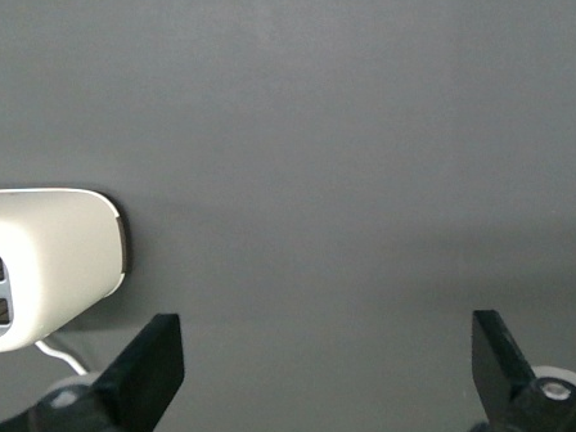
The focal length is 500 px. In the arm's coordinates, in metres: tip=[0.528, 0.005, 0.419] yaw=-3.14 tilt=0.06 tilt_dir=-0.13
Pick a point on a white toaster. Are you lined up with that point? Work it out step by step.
White toaster: at (30, 265)
Going straight down, the gripper lands at: (372, 179)
Gap right in the image ≈ -0.305 m
Gap up in the image ≈ -0.055 m
Image right, in the arm's axes = (cos(yaw), sin(yaw)) = (cos(-3.14), sin(-3.14)) = (-1.000, -0.002)
Image up, in the arm's axes = (-sin(yaw), cos(yaw)) = (0.002, -1.000)
Move = gap right × image right + gap up × image up = -0.305 × (-1.000, -0.002) + (-0.055) × (0.002, -1.000) = (0.305, 0.056) m
Goal = tip + move = (0.528, 0.005) + (0.305, 0.056) = (0.833, 0.061) m
Distance to move = √(0.305² + 0.056²) = 0.310 m
Lined up (within 0.02 m)? 0.310 ≥ 0.02, so no
